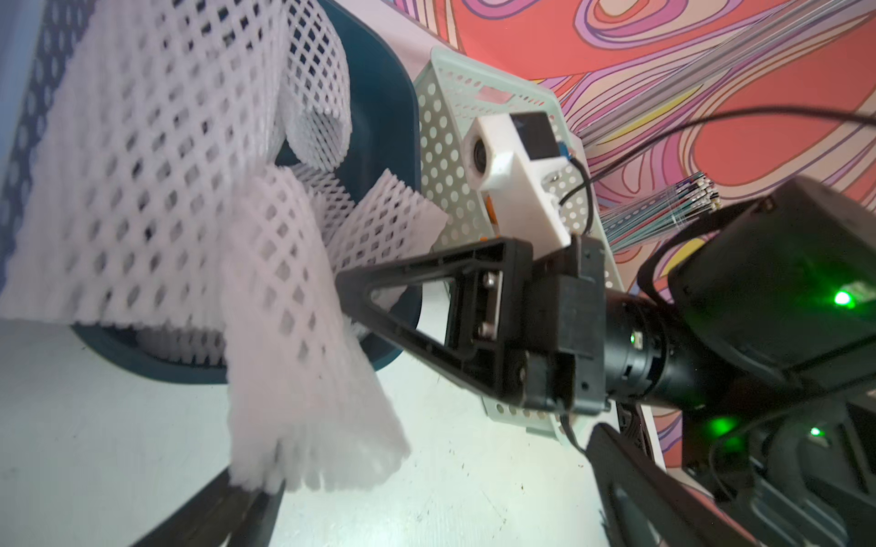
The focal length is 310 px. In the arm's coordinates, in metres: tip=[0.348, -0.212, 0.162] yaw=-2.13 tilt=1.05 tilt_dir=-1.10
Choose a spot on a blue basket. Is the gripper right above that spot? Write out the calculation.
Blue basket: at (384, 141)
Where the gripper would land: (289, 419)
Offset right in the image ≈ 0.037 m
Offset up in the image ≈ 0.213 m
Image right, in the arm's axes = (cos(yaw), sin(yaw)) = (cos(-2.13), sin(-2.13)) = (-0.531, -0.848)
Image up, in the arm's axes = (-sin(yaw), cos(yaw)) = (0.848, -0.531)
Move = offset right · image right + offset up · image up = 0.037 · (-0.531, -0.848) + 0.213 · (0.848, -0.531) = (0.161, -0.144) m
Goal = tip + move = (0.348, -0.212) + (0.161, -0.144) = (0.509, -0.356) m
Length of the move = √(0.161² + (-0.144)²) = 0.216 m
Lined up (within 0.02 m)? 0.216 ≥ 0.02, so no
